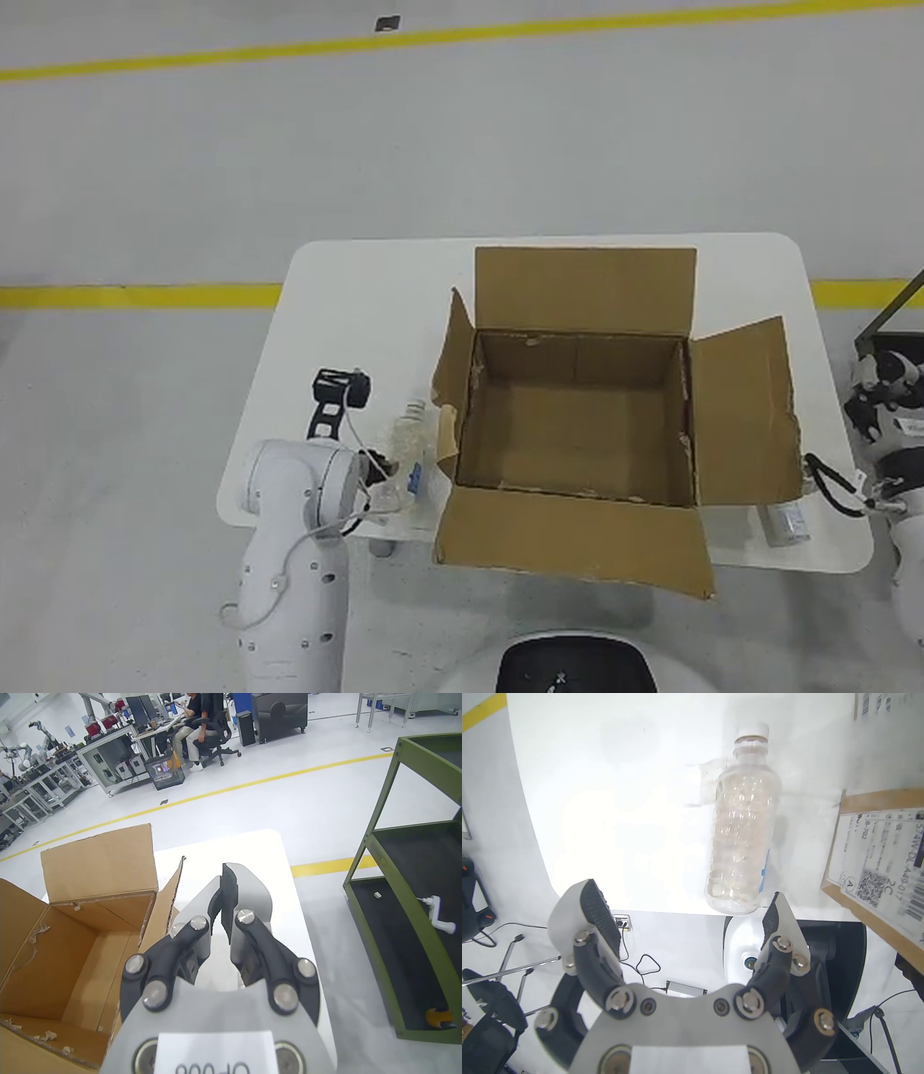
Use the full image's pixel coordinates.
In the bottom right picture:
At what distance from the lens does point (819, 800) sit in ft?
0.604

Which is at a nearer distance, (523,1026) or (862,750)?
(862,750)

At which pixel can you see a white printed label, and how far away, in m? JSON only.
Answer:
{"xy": [872, 855], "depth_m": 0.136}

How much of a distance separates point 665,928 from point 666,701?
997mm

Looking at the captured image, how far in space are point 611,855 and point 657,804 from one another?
4.11 inches

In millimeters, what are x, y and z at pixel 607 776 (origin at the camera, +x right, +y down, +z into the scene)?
(-103, -141, 218)

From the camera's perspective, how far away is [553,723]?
0.671 feet

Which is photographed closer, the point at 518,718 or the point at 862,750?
the point at 862,750

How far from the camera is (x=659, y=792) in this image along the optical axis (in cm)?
21.3

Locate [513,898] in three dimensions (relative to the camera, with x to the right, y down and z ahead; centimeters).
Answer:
(-129.2, 10.1, 120.5)

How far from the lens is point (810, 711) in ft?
0.510

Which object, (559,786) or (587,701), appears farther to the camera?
(559,786)

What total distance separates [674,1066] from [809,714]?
0.280m

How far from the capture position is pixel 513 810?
3.108 feet

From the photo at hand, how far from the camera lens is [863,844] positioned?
0.482 feet

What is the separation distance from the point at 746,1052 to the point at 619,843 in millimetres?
257

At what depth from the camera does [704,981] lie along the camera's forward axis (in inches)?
44.60

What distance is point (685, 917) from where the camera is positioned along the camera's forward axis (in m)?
1.002
